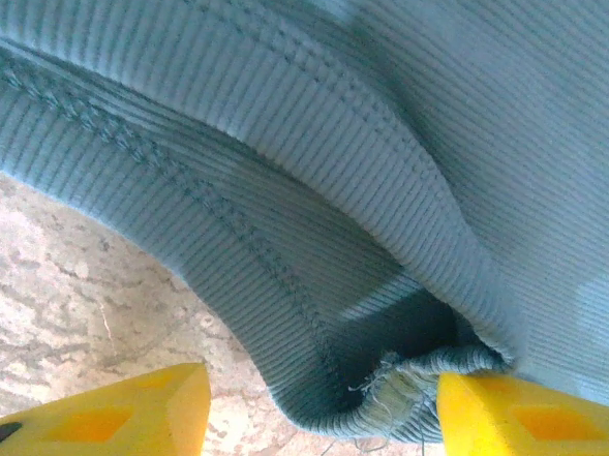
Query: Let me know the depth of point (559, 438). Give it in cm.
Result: 6.8 centimetres
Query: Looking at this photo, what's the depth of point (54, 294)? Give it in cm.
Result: 8.2 centimetres
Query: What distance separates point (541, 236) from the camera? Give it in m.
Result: 0.085 metres
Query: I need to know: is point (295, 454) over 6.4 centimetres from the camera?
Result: Yes
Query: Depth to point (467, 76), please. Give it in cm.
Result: 6.9 centimetres
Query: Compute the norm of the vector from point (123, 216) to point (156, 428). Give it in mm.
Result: 36 millimetres
